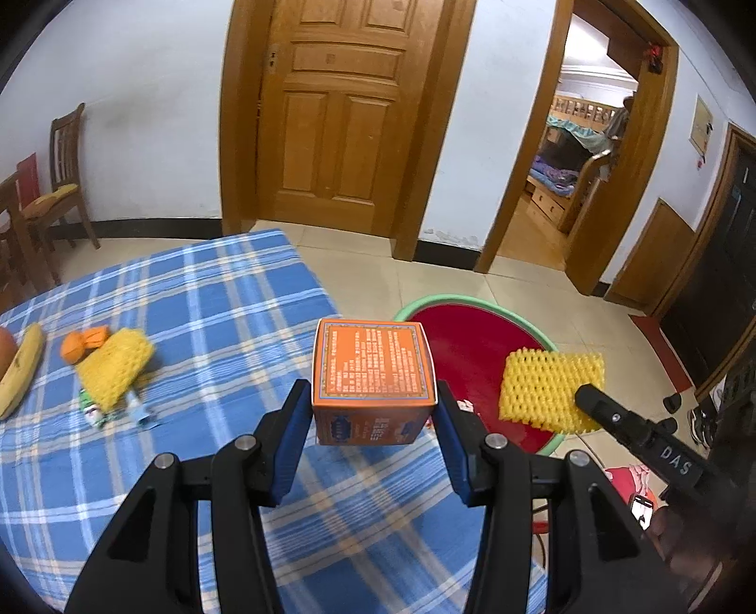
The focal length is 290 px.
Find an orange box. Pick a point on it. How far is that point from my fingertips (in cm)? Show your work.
Where the fingertips would meet: at (374, 388), depth ≈ 13.1 cm
Orange box: at (373, 376), depth ≈ 10.8 cm
Ahead = object depth - fingertip depth = 10.8 - 13.1 = -2.3 cm
Right of the fingertips ≈ 0.0 cm
Down from the fingertips ≈ -1.1 cm
Total distance = sqrt(ahead^2 + right^2 + down^2) = sqrt((-2.3)^2 + 0.0^2 + (-1.1)^2) = 2.5 cm
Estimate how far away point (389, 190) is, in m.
1.406
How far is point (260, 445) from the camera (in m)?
0.073
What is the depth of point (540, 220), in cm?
271.3
